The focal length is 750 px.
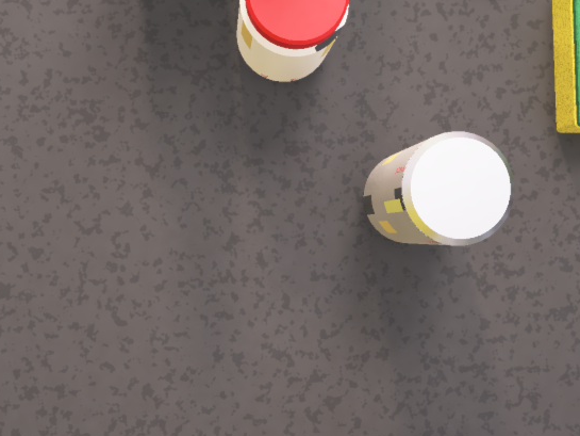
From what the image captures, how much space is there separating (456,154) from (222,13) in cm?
21.4

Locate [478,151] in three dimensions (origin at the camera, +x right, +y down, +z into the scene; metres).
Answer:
(0.108, -0.038, 0.433)

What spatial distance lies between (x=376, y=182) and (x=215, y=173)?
0.117 m

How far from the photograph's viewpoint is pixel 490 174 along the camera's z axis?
1.423 ft

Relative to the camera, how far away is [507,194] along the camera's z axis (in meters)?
0.435

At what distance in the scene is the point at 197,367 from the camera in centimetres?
53.6

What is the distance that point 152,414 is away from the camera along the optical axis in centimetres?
53.2

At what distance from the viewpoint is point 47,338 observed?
52.6cm

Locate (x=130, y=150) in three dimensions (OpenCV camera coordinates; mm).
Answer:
(-115, -48, 535)

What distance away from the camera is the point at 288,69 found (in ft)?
1.645

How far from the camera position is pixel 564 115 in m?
0.550

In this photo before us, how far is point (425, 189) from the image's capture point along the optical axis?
43.0cm

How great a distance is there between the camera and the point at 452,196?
43.1 cm

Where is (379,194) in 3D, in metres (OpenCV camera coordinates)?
(0.058, -0.015, 0.493)

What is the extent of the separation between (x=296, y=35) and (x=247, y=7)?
3.4 centimetres
